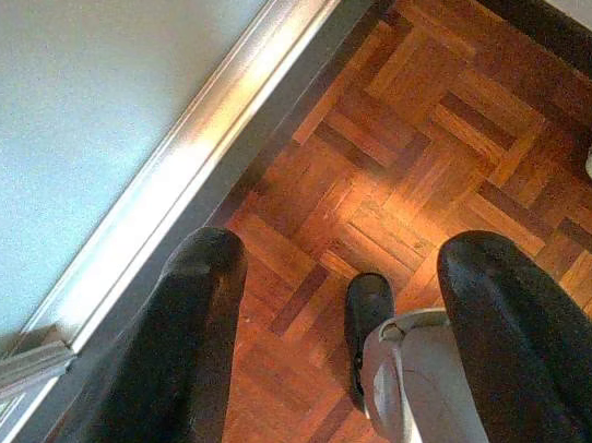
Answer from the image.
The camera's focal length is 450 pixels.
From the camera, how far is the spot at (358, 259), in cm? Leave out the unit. 65.1
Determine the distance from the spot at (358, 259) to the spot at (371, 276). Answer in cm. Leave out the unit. 3.2
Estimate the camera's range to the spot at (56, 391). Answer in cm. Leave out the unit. 54.7
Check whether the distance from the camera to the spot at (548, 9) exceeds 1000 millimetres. no
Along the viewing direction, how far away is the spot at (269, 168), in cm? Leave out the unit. 65.9
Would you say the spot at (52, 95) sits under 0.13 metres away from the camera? no
